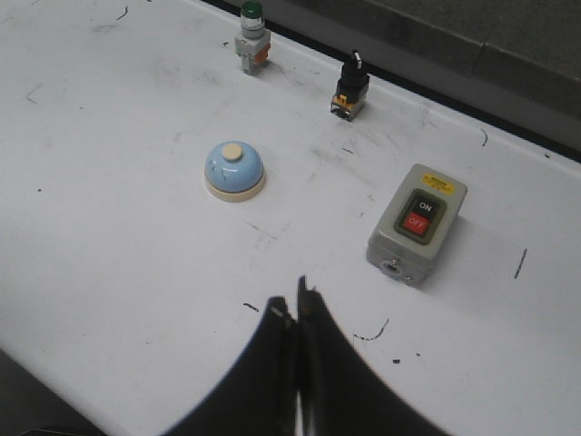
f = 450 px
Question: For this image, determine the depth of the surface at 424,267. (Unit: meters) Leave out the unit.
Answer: 0.379

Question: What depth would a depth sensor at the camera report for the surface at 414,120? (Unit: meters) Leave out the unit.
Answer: 0.529

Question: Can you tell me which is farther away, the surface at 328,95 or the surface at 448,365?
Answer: surface at 328,95

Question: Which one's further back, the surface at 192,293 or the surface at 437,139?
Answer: surface at 437,139

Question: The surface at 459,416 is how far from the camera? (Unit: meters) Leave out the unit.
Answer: 0.349

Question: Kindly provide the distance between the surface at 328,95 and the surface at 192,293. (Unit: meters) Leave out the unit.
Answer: 0.294

